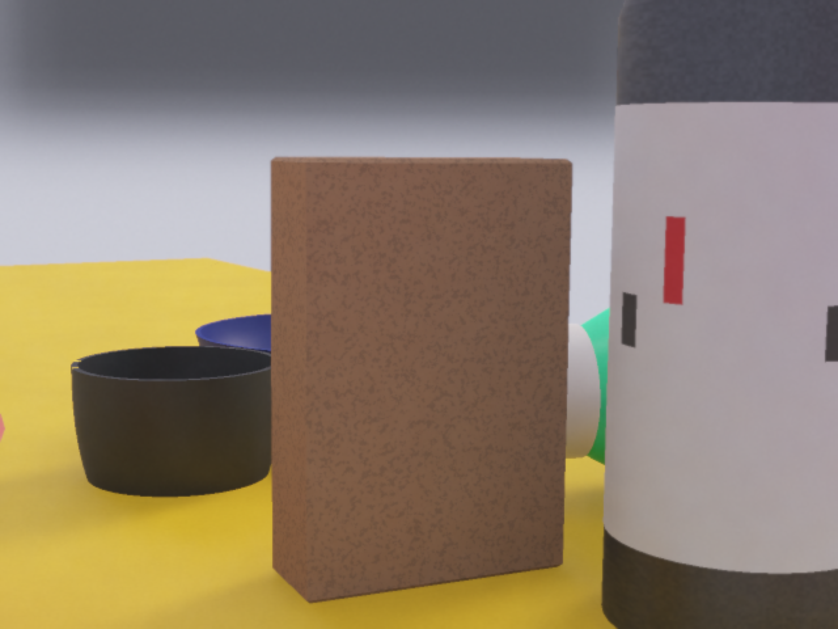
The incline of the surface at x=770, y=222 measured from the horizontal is 90 deg.
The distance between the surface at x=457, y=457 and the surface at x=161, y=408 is 3.3 in.
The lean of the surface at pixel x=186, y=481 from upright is 13 deg.
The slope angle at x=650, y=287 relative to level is 90 deg.
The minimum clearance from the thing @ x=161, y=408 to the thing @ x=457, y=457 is 2.1 in.
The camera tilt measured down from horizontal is 8 deg.
